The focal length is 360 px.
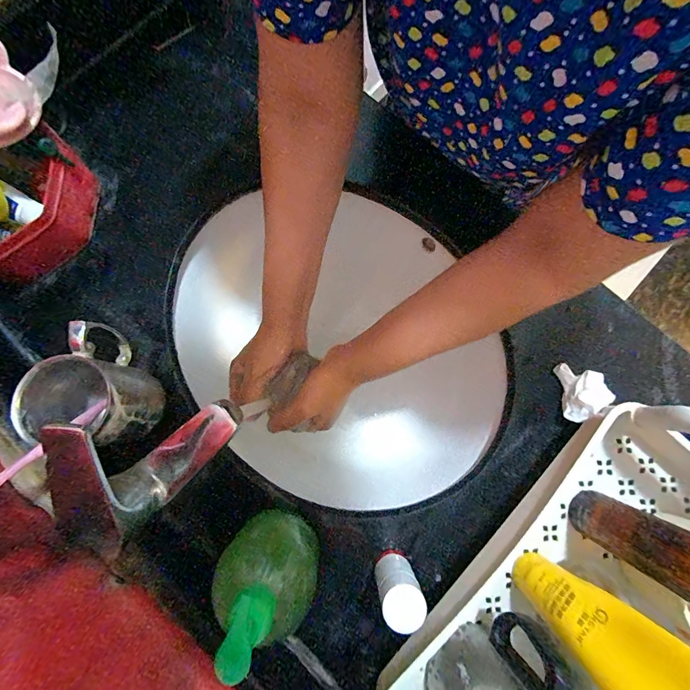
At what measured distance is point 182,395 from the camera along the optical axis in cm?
40.7

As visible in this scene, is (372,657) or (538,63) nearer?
(538,63)

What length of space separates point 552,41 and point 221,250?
16.45 inches

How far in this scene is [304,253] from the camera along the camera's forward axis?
1.228 feet

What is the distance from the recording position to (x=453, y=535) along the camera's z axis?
0.368 metres

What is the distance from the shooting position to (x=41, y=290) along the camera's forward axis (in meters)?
0.409

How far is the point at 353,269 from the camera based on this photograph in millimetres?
566

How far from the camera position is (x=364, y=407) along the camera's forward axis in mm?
537

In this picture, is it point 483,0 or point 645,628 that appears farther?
point 645,628

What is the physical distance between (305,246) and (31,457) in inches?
11.15

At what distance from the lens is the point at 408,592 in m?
0.300

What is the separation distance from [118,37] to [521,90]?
0.500m

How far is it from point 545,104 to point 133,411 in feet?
1.273

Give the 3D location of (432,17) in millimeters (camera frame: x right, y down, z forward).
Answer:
(55, -204, 225)

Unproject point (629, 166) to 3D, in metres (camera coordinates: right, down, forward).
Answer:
(0.158, -0.099, 0.201)

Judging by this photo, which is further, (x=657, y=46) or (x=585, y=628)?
(x=585, y=628)

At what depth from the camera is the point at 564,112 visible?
21.0cm

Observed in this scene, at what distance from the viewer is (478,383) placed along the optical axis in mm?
460

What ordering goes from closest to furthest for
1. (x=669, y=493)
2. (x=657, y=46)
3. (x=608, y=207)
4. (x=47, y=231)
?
(x=657, y=46) → (x=608, y=207) → (x=669, y=493) → (x=47, y=231)

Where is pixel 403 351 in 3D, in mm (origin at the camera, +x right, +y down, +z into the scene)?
(58, 7, 360)

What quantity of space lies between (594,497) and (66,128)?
2.311 ft

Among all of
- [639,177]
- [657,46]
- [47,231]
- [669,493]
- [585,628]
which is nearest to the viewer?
[657,46]

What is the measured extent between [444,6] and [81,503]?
0.406 metres
